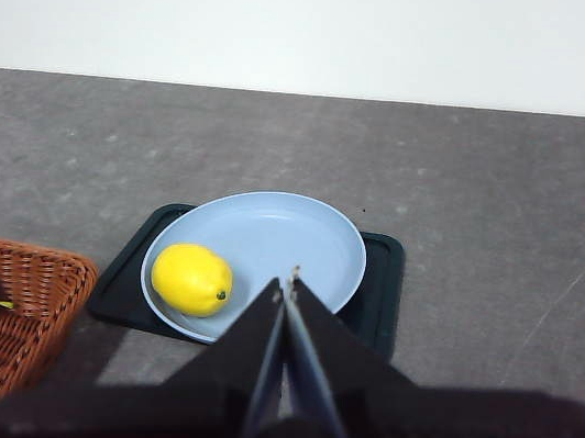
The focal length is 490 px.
Q1. Seen from the wrist camera, is moving the light blue plate near x=266, y=234 toward the black tray near x=117, y=301 a move to the right or to the left?
A1. left

Q2. Hey, can you tell me if the lemon near x=192, y=278 is wider than 1.6 inches? (yes/no)
A2. Yes.

Q3. In image coordinates, must the black tray near x=117, y=301 move up or down to reach the light blue plate near x=266, y=234?
A3. up

Q4. For horizontal centring in the photo, must the lemon near x=192, y=278 travel left or right?
A4. right

